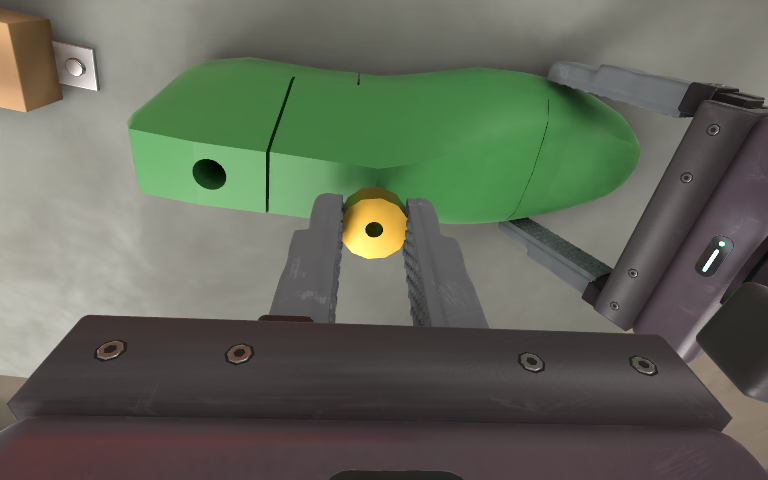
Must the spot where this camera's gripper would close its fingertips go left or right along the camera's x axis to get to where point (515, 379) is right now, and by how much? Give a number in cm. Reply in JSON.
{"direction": "right", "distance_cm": 2.6}

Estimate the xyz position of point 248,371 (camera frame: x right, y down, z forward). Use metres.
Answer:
(-0.022, 0.021, 0.066)

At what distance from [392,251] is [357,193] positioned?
0.085 ft

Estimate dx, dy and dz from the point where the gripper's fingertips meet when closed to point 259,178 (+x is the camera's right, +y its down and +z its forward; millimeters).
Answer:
(-48, -17, 9)

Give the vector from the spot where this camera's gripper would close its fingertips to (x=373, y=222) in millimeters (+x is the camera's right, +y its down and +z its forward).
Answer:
(0, 2, 1)

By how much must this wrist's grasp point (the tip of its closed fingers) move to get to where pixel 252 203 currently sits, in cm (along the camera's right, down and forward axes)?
(-5.3, -0.7, 1.5)

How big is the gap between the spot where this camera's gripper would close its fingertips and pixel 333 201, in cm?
2.0

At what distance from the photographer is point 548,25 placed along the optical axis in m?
0.238

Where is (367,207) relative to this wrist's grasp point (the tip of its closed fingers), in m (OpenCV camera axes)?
(-0.002, -0.003, -0.016)

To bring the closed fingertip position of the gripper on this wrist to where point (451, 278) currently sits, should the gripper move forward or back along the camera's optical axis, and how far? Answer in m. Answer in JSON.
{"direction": "back", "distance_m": 0.050}

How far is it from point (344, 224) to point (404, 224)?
22 mm

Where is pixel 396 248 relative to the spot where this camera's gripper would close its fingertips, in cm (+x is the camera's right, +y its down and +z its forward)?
(0.9, 1.2, -0.7)

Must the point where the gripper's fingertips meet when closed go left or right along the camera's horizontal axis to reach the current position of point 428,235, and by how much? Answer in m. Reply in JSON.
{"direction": "right", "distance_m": 0.019}

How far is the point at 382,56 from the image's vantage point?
244mm

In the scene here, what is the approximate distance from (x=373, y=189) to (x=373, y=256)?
0.026m

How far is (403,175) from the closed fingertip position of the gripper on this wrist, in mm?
31

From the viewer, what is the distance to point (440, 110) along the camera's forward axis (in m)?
0.203

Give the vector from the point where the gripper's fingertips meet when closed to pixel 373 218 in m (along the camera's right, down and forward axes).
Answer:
(0.000, 0.001, -0.014)

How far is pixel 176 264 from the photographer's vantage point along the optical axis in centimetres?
31.5

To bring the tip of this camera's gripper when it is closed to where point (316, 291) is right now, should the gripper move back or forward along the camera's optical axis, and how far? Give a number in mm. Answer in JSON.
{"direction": "back", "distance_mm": 59}
